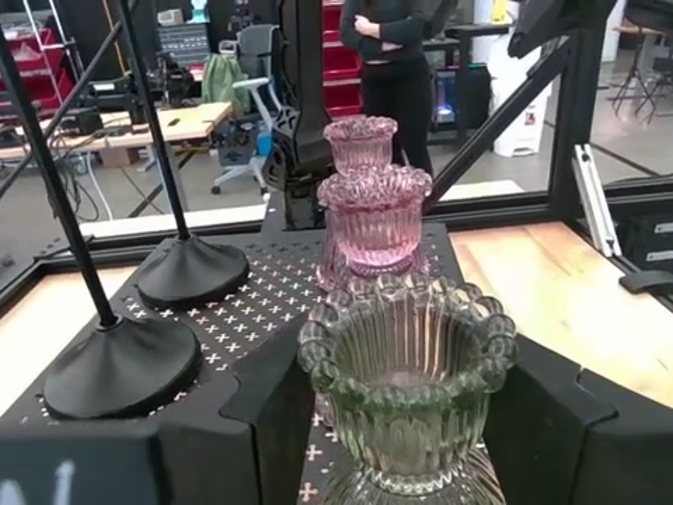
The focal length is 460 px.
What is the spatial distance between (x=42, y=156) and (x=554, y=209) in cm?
62.3

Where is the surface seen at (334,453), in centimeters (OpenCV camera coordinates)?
(-0.1, 7.3, 16.4)

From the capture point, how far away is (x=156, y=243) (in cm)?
67.6

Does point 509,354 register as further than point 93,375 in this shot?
No

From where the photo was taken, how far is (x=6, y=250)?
2.832 meters

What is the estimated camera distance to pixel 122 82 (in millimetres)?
1982

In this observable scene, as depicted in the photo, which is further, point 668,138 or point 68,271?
point 668,138

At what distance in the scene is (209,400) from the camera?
0.210 ft

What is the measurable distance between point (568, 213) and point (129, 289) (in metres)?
0.573

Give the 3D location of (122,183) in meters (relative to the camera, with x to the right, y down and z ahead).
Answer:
(-1.521, -0.494, 3.279)

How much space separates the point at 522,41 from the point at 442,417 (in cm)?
16.4

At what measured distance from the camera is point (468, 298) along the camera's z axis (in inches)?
3.65

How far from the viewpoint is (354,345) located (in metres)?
0.094

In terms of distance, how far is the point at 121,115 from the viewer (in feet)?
6.850

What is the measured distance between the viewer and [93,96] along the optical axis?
2.039m

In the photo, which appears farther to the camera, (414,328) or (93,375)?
(93,375)

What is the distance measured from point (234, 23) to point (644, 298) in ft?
13.522
